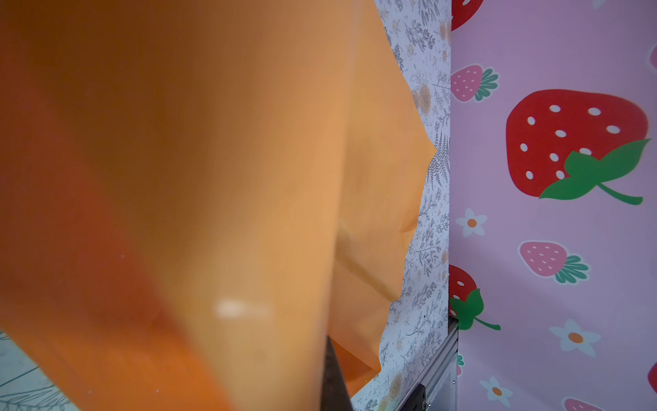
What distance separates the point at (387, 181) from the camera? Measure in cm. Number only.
31.2
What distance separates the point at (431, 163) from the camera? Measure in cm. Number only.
42.1
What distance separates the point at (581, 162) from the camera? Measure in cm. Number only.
38.7
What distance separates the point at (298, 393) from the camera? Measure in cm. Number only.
6.5
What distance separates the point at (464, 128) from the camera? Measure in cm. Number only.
49.9
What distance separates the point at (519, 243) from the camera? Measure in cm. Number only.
46.4
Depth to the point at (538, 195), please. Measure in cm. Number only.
43.2
